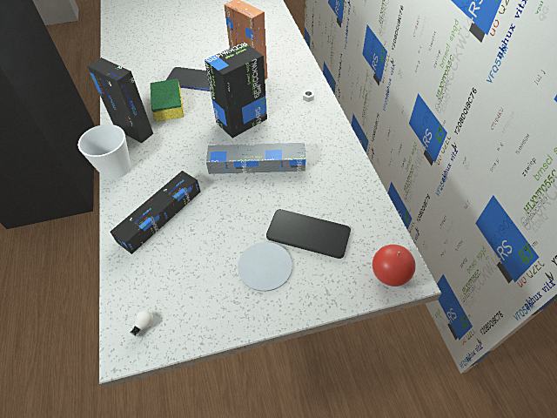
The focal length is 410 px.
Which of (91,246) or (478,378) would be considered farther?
(91,246)

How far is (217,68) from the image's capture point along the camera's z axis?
794mm

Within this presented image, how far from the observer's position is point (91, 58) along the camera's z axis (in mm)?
2391

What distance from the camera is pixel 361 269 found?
712 millimetres

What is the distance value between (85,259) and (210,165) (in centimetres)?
100.5

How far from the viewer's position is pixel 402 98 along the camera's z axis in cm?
128.7

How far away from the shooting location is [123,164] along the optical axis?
828 millimetres

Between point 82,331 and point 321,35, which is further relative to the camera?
point 321,35

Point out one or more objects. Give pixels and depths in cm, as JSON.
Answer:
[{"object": "cup", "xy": [104, 144], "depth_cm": 85.4}, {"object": "coaster", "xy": [265, 266], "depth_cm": 71.5}, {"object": "box", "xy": [156, 212], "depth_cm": 74.8}, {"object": "phone", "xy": [309, 233], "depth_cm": 74.9}]

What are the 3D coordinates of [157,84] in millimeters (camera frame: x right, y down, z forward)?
(-288, -294, 976)

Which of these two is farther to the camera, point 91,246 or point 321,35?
point 321,35

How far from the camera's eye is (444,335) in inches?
53.43

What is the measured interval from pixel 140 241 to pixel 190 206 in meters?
0.116

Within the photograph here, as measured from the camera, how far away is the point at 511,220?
920 mm

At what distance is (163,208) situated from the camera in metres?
0.753

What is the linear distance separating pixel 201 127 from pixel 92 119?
4.558ft

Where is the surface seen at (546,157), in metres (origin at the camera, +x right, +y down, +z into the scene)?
(0.511, -0.099, 0.786)

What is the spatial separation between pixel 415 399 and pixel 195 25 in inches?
51.24
